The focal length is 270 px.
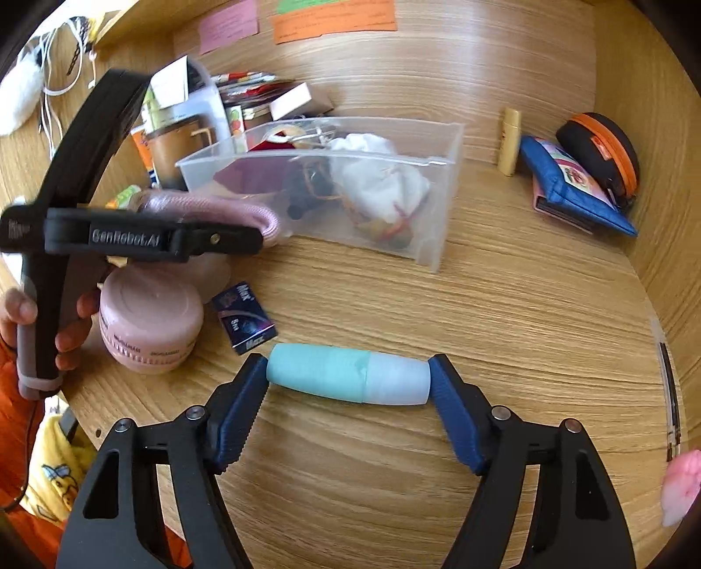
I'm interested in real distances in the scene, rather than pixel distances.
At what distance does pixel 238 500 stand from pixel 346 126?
1.125 ft

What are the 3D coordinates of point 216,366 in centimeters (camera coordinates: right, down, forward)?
(-7.2, 4.2, 13.3)

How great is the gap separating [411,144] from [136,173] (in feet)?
1.65

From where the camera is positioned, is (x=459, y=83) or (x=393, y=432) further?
(x=459, y=83)

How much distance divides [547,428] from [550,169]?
258mm

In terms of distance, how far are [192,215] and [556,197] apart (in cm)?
29.4

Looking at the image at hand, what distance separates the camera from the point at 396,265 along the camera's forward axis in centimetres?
18.5

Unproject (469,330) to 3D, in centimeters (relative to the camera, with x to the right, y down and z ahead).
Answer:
(6.9, 2.2, 14.0)

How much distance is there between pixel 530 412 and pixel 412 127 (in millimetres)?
277

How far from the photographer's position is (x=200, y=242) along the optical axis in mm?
128

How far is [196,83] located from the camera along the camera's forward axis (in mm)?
266

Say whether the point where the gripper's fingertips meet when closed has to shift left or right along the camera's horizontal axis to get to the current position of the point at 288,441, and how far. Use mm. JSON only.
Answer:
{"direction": "left", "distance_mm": 26}

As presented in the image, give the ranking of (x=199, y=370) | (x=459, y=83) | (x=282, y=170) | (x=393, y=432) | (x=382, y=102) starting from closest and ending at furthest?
(x=393, y=432) → (x=199, y=370) → (x=282, y=170) → (x=459, y=83) → (x=382, y=102)

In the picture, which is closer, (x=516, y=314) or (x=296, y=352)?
(x=296, y=352)

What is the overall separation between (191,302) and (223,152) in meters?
0.22

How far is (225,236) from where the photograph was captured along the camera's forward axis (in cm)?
14.1

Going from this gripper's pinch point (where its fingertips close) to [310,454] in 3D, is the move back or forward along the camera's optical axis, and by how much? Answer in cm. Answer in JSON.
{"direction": "back", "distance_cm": 3.0}

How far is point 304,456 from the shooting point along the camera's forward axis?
0.323 ft

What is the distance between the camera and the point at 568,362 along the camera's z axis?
115mm

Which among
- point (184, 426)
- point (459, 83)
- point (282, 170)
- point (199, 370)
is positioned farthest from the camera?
point (459, 83)

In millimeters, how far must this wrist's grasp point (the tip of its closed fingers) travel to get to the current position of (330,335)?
23

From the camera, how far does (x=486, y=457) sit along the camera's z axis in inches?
2.22

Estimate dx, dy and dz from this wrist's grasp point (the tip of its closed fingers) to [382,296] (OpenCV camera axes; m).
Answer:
(0.021, -0.033, 0.035)

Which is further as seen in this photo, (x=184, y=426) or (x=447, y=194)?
(x=447, y=194)

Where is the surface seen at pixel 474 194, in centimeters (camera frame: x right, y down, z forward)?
(14.4, -10.9, 26.7)

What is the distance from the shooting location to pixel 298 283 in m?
0.18

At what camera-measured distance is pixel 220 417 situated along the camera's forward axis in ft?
0.23
